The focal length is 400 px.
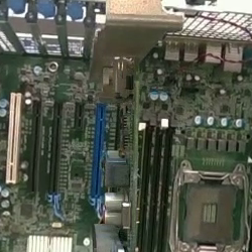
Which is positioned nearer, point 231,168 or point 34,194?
point 34,194

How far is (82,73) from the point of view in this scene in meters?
0.393

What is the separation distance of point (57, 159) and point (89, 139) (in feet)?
0.120

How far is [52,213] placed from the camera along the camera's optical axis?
0.382 meters

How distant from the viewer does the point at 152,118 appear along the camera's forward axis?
0.379 metres

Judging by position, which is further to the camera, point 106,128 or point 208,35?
point 106,128

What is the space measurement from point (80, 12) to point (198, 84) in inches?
6.57

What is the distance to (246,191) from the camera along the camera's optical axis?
40.5 cm

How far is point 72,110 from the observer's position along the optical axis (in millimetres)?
389

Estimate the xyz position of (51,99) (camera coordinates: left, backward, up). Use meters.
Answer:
(0.073, -0.388, 0.026)

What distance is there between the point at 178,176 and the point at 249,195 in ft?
0.251

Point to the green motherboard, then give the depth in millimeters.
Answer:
(43, 179), 383 millimeters

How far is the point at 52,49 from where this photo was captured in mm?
359

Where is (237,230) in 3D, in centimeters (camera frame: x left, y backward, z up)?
(-11.2, -40.2, -10.6)

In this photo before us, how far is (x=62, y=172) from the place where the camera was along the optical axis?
1.265 ft

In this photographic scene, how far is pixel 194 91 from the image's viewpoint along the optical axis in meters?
0.399

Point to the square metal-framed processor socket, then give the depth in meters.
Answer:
(212,215), 0.400 meters

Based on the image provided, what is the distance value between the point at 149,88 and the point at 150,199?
0.360 ft

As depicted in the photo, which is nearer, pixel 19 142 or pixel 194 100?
pixel 19 142
